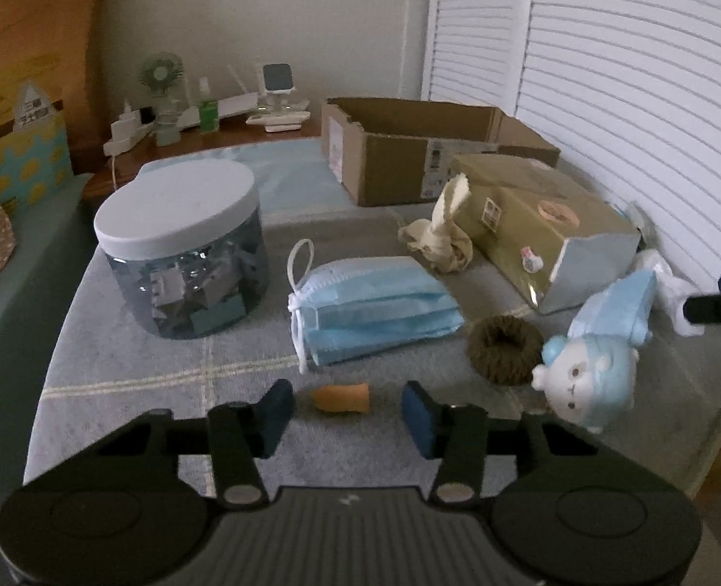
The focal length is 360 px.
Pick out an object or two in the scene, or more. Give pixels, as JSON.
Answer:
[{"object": "clear jar", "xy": [182, 252]}]

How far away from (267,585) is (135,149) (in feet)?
2.81

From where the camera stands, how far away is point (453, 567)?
0.04m

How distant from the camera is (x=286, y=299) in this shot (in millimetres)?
217

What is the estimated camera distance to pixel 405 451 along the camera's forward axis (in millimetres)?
145

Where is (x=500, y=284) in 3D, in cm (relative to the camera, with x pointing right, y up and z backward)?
(9.6, 0.6, -23.5)

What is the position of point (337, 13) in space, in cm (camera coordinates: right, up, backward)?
(-5.4, 74.8, -75.2)

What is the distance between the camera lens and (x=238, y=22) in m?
0.70

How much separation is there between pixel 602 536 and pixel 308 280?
6.74 inches

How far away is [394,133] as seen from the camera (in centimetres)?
39.8

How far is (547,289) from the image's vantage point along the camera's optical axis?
19.8 cm

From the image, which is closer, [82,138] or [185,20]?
[82,138]

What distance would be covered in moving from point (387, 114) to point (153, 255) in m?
0.33

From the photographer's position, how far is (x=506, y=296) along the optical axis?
0.739ft

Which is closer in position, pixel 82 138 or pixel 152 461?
pixel 152 461

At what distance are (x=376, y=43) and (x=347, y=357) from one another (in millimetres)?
980

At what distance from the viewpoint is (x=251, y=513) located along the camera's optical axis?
0.05 meters

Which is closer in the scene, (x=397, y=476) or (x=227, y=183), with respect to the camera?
(x=397, y=476)
